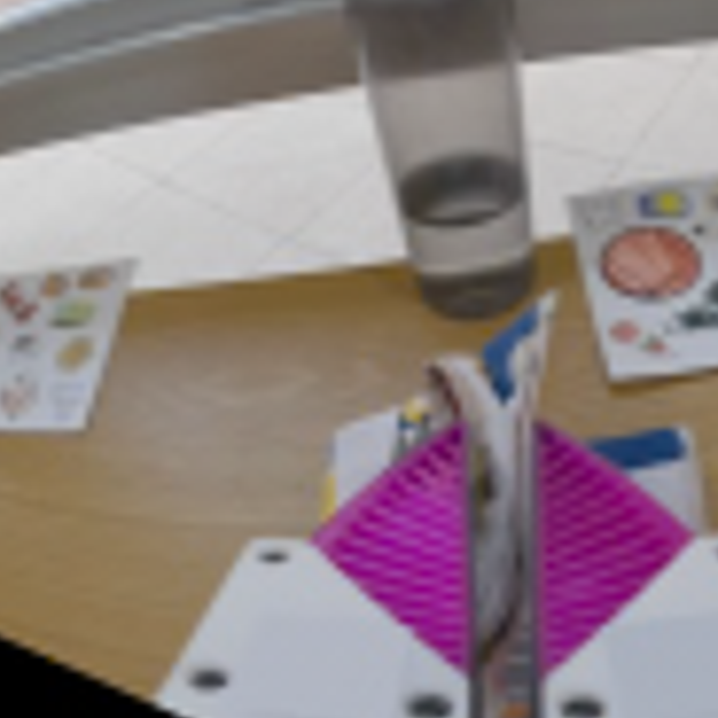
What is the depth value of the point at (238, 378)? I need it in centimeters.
37.7
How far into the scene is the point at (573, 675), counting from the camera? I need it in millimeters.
79
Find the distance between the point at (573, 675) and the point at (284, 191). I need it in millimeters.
2177
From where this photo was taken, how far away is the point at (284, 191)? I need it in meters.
2.162
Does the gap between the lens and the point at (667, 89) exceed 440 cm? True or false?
false
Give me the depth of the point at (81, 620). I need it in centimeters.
29.5
